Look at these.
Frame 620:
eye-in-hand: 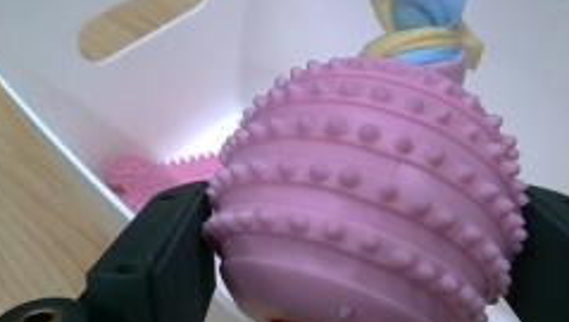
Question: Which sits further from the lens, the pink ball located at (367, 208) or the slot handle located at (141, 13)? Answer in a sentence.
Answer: Ranking the slot handle located at (141, 13) and the pink ball located at (367, 208) by depth, the farther comes out as the slot handle.

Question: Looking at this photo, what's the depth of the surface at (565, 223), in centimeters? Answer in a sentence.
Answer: The estimated depth of the surface at (565, 223) from the camera is 8.0 cm.

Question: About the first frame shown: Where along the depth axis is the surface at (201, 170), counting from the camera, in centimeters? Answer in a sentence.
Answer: Along the camera's viewing axis, the surface at (201, 170) is 30.3 cm out.

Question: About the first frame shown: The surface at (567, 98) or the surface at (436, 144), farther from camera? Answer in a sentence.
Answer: As for the surface at (567, 98) and the surface at (436, 144), the farther away is the surface at (567, 98).

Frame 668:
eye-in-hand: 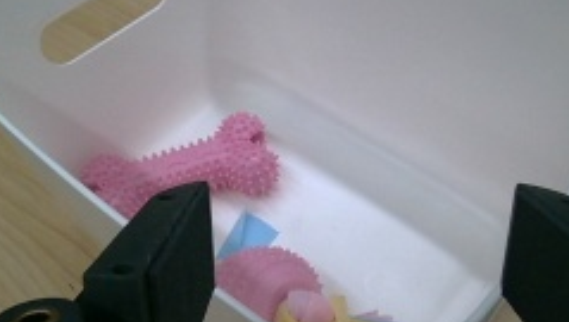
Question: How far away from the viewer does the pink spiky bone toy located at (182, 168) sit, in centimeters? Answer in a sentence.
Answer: From the lens, the pink spiky bone toy located at (182, 168) is about 31.1 cm away.

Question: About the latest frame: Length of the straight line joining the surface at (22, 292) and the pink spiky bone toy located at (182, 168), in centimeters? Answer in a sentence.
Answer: From the surface at (22, 292) to the pink spiky bone toy located at (182, 168) it is 11.9 cm.

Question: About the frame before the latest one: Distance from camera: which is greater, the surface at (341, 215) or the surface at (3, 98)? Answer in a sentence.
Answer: Between the surface at (341, 215) and the surface at (3, 98), the one lying at greater depth is the surface at (3, 98).

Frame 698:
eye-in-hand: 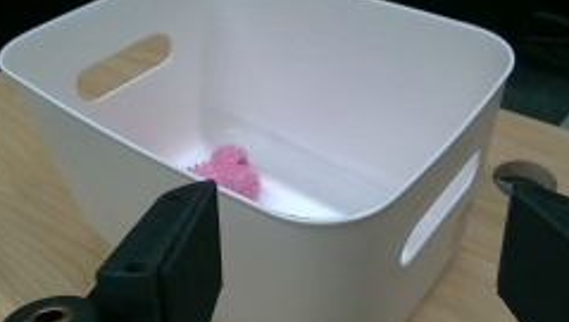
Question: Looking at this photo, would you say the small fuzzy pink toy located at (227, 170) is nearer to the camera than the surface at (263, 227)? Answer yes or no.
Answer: no

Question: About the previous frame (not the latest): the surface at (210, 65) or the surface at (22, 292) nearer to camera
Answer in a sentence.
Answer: Measured from the camera, the closer of the surface at (210, 65) and the surface at (22, 292) is the surface at (22, 292).

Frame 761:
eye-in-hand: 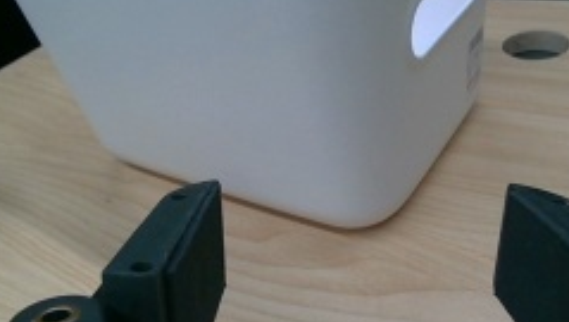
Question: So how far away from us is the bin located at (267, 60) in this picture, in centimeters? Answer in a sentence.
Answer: In this image, the depth of the bin located at (267, 60) is roughly 22.3 cm.

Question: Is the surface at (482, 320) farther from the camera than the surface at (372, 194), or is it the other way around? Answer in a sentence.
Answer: Given the surface at (482, 320) and the surface at (372, 194), the farther one from the lens is the surface at (372, 194).

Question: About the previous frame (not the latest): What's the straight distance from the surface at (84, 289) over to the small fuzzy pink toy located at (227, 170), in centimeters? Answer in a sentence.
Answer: Taking depth into account, the surface at (84, 289) and the small fuzzy pink toy located at (227, 170) are 13.0 cm apart.

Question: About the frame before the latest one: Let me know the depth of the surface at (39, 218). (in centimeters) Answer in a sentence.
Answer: The estimated depth of the surface at (39, 218) from the camera is 42.0 cm.

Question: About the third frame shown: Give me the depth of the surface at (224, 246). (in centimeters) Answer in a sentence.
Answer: The distance from the camera to the surface at (224, 246) is 23.4 cm.

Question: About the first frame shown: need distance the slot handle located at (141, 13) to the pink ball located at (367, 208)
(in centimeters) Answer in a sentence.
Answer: The slot handle located at (141, 13) and the pink ball located at (367, 208) sit about 42.7 cm from each other.

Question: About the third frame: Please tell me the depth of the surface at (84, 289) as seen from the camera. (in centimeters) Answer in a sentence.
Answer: Seen from the camera, the surface at (84, 289) lies at a depth of 35.9 cm.

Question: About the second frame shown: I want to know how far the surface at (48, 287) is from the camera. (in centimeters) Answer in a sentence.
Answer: Relative to the camera, the surface at (48, 287) sits at a depth of 30.8 cm.

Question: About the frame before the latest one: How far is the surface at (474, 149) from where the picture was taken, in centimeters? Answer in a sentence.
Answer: The camera depth at the surface at (474, 149) is 25.6 cm.

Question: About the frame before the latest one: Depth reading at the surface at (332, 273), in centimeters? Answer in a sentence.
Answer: Measured from the camera, the surface at (332, 273) is 20.6 cm away.

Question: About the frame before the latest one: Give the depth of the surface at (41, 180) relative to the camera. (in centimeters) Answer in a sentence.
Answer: The camera sees the surface at (41, 180) at a depth of 45.7 cm.

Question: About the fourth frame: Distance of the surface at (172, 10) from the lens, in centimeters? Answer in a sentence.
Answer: The estimated depth of the surface at (172, 10) from the camera is 23.6 cm.

